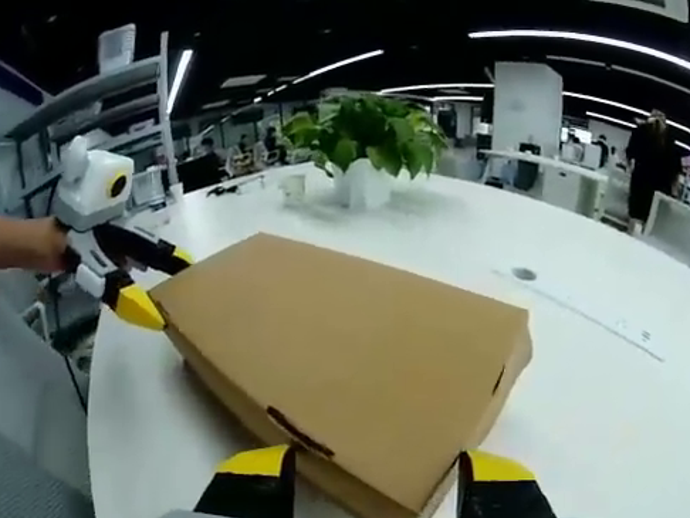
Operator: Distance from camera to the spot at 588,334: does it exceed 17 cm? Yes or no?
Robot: yes
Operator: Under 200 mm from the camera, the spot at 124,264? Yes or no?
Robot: no
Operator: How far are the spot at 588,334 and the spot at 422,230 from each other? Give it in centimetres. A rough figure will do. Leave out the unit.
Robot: 37
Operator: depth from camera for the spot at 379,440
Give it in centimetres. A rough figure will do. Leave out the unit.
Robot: 10
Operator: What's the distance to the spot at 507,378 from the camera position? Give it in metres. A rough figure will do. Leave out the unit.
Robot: 0.13
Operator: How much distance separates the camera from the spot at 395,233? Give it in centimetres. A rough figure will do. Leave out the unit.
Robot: 57
